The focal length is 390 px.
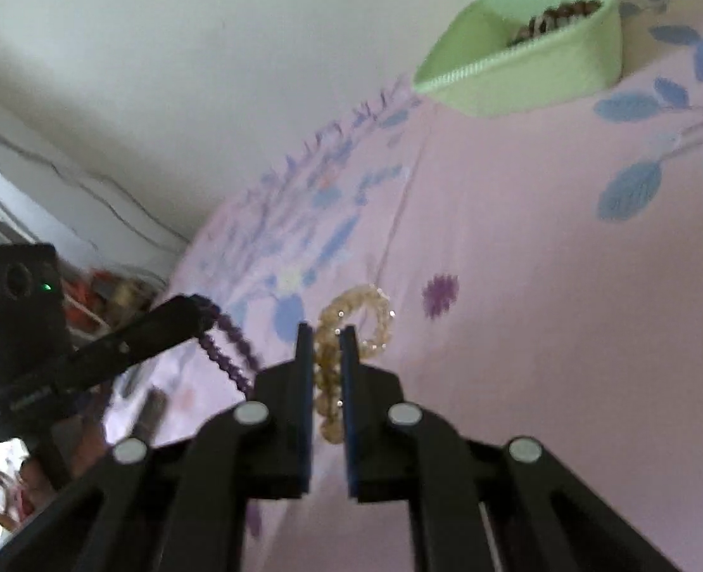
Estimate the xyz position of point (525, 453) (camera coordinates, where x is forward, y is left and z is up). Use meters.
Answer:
(0.069, -0.036, -0.035)

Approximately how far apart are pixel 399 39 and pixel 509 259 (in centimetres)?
32.0

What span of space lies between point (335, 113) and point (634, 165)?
0.423 m

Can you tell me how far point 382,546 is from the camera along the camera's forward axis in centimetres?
14.9

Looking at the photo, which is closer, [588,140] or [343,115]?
[588,140]

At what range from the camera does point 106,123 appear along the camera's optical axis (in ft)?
1.988

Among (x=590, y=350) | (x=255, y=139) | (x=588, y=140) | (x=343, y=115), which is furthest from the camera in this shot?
(x=255, y=139)

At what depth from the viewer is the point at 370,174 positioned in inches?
14.20

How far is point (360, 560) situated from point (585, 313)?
0.149 m

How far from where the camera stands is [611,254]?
144 mm

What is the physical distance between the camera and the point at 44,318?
18.7 centimetres

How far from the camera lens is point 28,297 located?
176 millimetres

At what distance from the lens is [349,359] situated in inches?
4.08

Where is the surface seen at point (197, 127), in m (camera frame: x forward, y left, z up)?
(0.575, 0.255, 0.262)

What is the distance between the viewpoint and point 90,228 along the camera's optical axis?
77.3 centimetres

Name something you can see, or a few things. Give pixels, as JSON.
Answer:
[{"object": "yellow bead bracelet", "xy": [356, 322]}]

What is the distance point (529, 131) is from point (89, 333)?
40.47 inches

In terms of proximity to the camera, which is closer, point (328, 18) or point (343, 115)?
point (328, 18)
